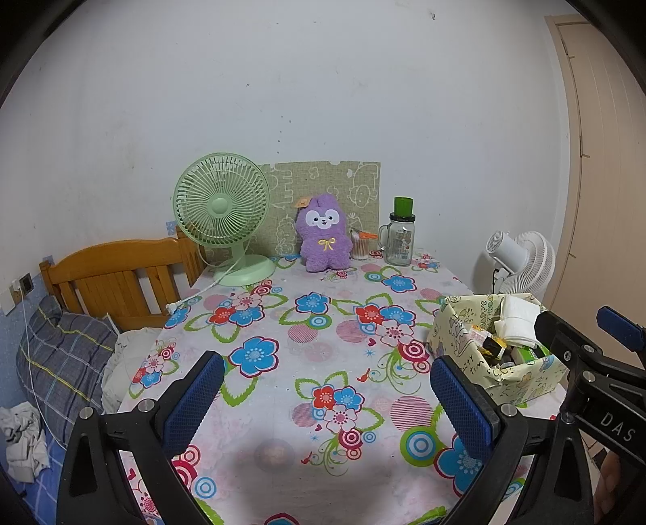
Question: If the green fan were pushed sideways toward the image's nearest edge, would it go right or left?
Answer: left

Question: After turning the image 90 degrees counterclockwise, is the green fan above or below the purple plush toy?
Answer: below

